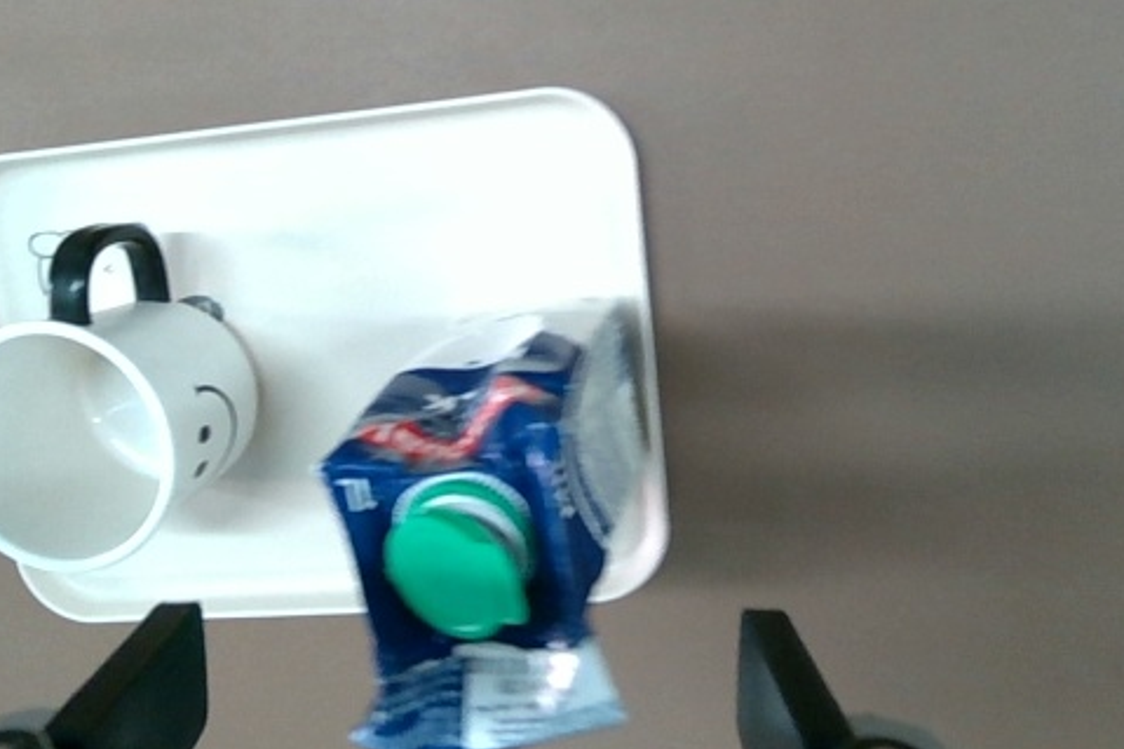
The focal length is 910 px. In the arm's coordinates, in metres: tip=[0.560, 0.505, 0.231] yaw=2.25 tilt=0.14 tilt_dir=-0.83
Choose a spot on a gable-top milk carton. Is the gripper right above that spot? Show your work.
Gable-top milk carton: at (477, 534)
Going straight down, the gripper lands at: (507, 566)
Gap right in the picture ~ -0.006 m
Gap up in the picture ~ 0.006 m
Picture right, in the arm's axes = (cos(yaw), sin(yaw)) = (cos(2.25), sin(2.25)) = (-0.628, 0.778)
Picture up, in the arm's axes = (-sin(yaw), cos(yaw)) = (-0.778, -0.628)
Move = gap right * picture right + gap up * picture up = -0.006 * (-0.628, 0.778) + 0.006 * (-0.778, -0.628) = (-0.001, -0.008) m
New position = tip + move = (0.560, 0.505) + (-0.001, -0.008) = (0.559, 0.497) m
Distance to move = sqrt((-0.001)**2 + (-0.008)**2) = 0.008 m
Lined up (within 0.02 m)? 0.008 < 0.02, so yes
